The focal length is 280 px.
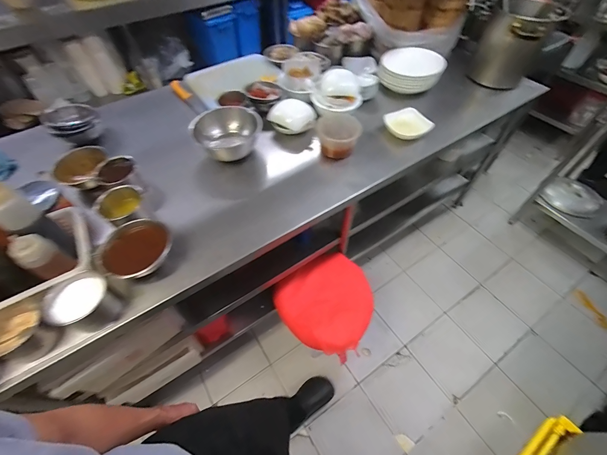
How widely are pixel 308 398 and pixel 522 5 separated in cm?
190.6

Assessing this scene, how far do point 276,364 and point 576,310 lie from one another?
1.60 m

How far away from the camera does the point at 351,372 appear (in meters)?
1.35

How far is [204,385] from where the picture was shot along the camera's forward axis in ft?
4.38

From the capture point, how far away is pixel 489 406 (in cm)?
125.0

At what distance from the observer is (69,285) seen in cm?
64.6

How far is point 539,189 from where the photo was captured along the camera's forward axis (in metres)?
1.64

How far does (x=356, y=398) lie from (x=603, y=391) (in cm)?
111.7

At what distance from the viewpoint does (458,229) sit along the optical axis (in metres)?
1.73

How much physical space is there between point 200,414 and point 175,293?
0.914ft

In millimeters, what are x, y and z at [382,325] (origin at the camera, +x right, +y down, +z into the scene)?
(414, 512, 1473)

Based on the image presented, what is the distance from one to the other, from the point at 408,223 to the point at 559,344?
931 millimetres

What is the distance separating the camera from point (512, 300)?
5.054 ft

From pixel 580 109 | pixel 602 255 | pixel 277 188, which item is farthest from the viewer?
pixel 580 109

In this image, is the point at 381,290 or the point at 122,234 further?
the point at 381,290

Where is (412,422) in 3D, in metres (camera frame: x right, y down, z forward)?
(0.476, 0.850, 1.229)

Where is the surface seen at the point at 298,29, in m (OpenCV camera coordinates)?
(-0.026, -0.953, 1.360)

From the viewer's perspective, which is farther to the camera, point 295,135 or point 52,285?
point 295,135

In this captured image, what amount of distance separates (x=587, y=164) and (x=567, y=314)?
3.566ft

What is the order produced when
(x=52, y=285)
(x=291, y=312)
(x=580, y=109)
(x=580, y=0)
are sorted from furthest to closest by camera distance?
1. (x=580, y=109)
2. (x=580, y=0)
3. (x=291, y=312)
4. (x=52, y=285)

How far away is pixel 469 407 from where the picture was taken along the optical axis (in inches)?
49.26

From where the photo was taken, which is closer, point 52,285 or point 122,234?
point 52,285

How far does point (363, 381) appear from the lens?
1.33 metres
